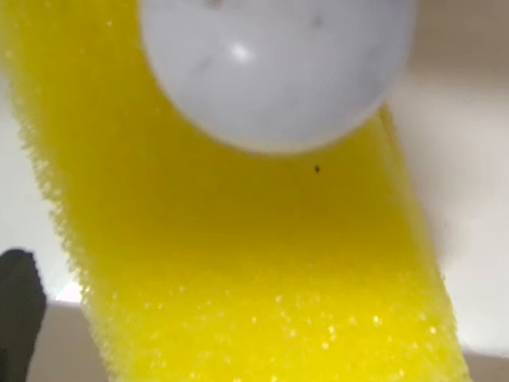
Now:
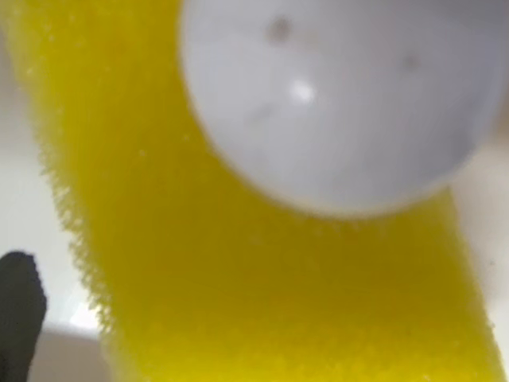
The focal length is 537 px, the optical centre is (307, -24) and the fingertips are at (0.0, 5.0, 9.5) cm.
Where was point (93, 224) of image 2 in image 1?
[72, 194]
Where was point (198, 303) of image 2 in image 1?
[170, 261]
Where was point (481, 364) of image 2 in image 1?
[427, 304]
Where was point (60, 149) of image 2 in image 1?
[39, 125]
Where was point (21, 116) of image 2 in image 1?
[1, 96]
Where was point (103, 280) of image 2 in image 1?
[82, 244]
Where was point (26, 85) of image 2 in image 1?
[6, 67]
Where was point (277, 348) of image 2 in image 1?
[239, 286]
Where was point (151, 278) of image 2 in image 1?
[127, 240]
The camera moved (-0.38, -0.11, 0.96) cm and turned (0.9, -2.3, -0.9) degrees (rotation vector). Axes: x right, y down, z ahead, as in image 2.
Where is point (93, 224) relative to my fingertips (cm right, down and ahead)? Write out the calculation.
Match in image 1: (72, 194)
Lens distortion: small
Without the rotation = (72, 194) rotated by (-0.9, 2.3, 0.9) degrees = (92, 197)
Shift in y = 197 - 224 = -27 px
Pixels from centre = 197 - (-24) = 221 px
Depth = (focal length * move down - pixels from centre * move ahead) / shift = (537 * (-0.11) - 221 * 0.96) / (-27) = (-59.07 - 212.16) / (-27) = -271.23 / (-27) = 10.0 cm
Right of the camera ~ -4.0 cm
Down from the camera ~ 4.3 cm
From the fingertips = (right, down, depth) - fingertips = (-4.0, 4.3, 10.0) - (0.0, 5.0, 9.5) = (-4.0, -0.7, 0.5) cm
Would the fingertips close on that exact spot? maybe
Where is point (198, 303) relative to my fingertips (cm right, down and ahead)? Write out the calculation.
Match in image 1: (170, 261)
Lens distortion: small
Without the rotation = (170, 261) rotated by (-0.9, 2.3, 0.9) degrees = (187, 267)
Shift in y = 267 - 303 = -36 px
Pixels from centre = 267 - (-24) = 291 px
Depth = (focal length * move down - pixels from centre * move ahead) / shift = (537 * (-0.11) - 291 * 0.96) / (-36) = (-59.07 - 279.36) / (-36) = -338.43 / (-36) = 9.4 cm
Right of the camera ~ -1.9 cm
Down from the camera ~ 5.4 cm
From the fingertips = (right, down, depth) - fingertips = (-1.9, 5.4, 9.4) - (0.0, 5.0, 9.5) = (-1.9, 0.4, -0.1) cm
Would the fingertips close on that exact spot? yes
